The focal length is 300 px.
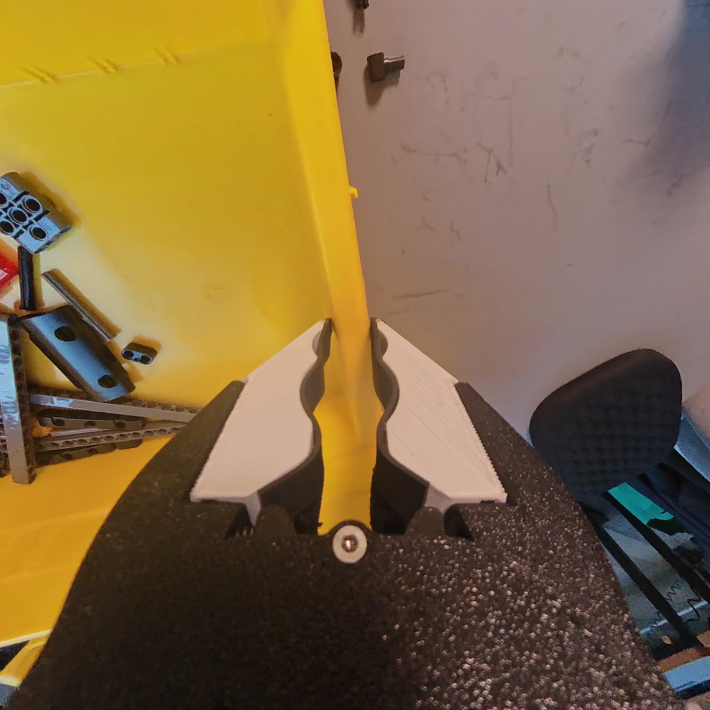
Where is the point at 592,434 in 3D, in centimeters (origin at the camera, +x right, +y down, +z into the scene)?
(21.0, 7.0, 26.3)

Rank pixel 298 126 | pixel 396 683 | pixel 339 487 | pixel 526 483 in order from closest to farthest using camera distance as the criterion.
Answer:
pixel 396 683
pixel 526 483
pixel 298 126
pixel 339 487

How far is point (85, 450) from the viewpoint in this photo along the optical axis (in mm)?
197

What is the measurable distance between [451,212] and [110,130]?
162 millimetres

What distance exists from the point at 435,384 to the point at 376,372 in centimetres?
2.5

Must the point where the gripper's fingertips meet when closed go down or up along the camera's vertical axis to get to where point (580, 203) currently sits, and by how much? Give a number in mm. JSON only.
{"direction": "up", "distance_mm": 75}

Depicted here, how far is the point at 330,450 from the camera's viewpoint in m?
0.179

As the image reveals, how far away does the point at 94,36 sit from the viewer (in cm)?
10.5

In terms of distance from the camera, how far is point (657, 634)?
105.46 inches

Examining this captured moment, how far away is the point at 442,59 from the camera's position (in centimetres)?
13.3

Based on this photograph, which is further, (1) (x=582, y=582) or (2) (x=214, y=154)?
(2) (x=214, y=154)

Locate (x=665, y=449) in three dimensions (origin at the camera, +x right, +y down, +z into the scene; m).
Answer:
(0.309, 0.094, 0.297)

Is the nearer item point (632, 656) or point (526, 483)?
point (632, 656)

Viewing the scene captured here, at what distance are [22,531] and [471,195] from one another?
310mm

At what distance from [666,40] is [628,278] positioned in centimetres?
12.6

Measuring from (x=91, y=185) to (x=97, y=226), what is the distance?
0.057 ft

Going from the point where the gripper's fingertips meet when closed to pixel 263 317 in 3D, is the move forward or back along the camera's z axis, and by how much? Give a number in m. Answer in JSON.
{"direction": "forward", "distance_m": 0.025}

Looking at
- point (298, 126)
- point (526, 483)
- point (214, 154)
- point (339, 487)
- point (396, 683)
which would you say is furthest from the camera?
point (339, 487)

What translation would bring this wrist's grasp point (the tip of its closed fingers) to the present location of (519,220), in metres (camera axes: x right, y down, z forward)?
(0.097, -0.065, 0.023)

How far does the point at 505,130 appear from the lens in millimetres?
151

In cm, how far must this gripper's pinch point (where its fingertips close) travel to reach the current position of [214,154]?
10.0

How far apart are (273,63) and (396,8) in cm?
5.6

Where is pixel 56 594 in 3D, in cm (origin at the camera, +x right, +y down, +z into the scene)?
(-13.9, 11.1, 13.9)

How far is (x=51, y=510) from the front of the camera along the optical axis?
0.174 meters

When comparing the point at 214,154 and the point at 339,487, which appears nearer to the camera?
the point at 214,154

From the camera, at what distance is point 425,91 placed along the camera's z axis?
0.453 ft

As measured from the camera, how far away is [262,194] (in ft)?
0.475
